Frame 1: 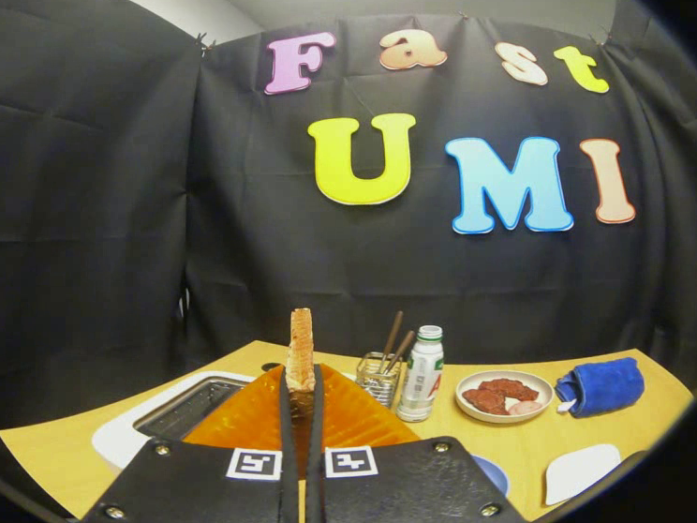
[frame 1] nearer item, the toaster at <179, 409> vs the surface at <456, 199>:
The toaster at <179, 409>.
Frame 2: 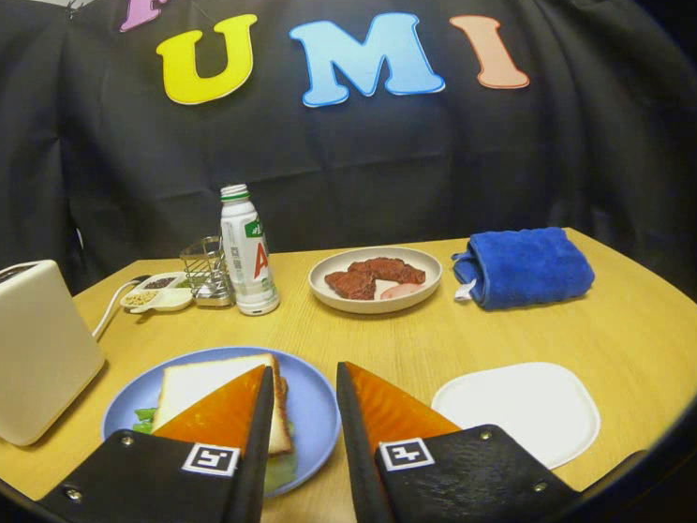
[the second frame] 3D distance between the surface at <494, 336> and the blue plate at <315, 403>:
222 mm.
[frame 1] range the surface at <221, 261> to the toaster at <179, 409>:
700 mm.
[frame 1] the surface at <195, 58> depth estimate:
793 mm.
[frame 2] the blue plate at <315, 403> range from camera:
232 mm.
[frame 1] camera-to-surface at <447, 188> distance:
760 mm.
